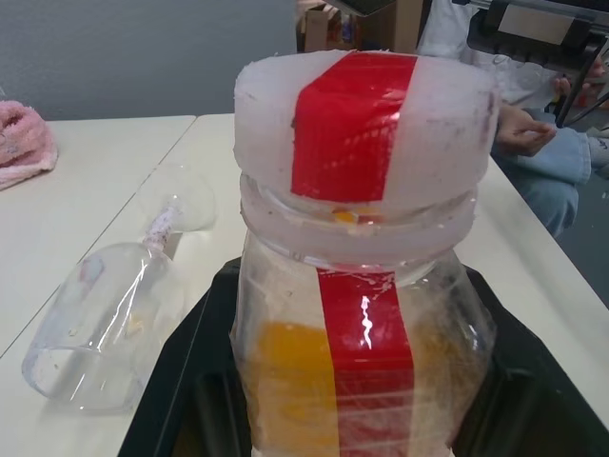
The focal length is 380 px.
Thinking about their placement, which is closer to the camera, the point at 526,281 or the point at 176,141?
the point at 526,281

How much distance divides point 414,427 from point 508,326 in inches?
0.95

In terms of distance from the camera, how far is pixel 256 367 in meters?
0.061

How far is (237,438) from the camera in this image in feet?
0.209

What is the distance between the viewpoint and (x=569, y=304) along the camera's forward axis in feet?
0.842

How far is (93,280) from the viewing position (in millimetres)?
206

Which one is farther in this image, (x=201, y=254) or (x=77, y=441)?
(x=201, y=254)

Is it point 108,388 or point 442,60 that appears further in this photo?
point 108,388

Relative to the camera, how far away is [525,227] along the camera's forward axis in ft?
1.091

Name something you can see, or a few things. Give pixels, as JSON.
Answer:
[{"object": "wine glass", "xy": [106, 318]}]

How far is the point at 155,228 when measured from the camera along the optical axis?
0.900 ft

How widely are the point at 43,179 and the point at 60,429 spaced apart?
1.162ft

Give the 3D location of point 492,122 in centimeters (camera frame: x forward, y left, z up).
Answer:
(6.1, -3.0, 1.8)

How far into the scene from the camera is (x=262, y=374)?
0.060 m

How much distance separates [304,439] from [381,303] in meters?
0.027

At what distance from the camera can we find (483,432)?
0.063m

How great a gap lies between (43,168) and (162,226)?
0.286 m

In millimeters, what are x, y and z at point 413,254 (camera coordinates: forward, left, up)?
(60, -17, -4)
